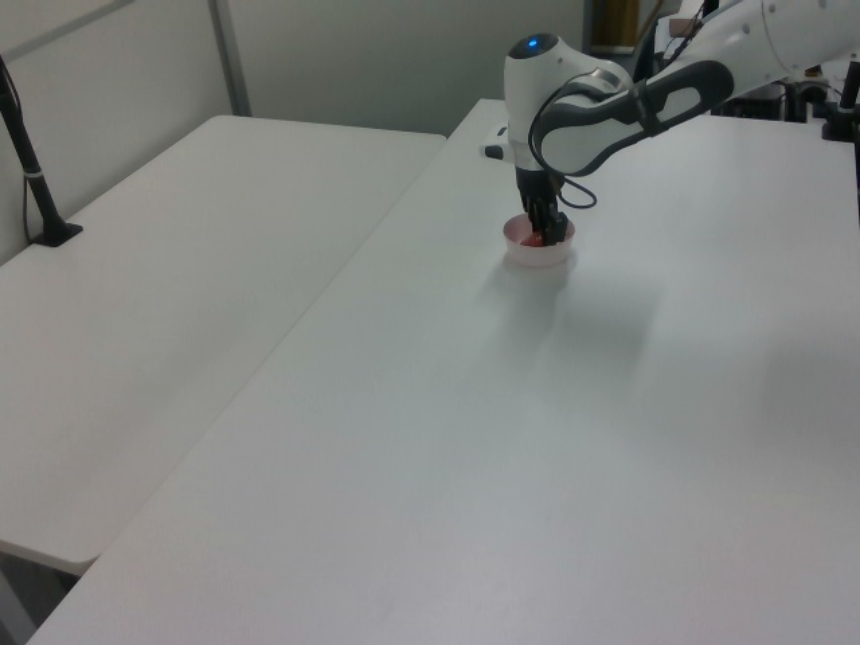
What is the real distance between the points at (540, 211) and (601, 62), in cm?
25.8
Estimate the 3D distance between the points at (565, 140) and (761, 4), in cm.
26.4
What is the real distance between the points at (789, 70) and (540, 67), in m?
0.309
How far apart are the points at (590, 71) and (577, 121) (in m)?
0.106
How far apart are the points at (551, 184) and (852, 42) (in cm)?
45.3
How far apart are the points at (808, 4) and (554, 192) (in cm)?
45.2
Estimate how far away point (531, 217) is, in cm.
133.9
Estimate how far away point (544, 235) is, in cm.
130.3
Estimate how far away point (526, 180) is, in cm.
123.1
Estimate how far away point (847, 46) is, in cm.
88.4
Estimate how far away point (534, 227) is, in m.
1.355
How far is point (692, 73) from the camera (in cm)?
93.6
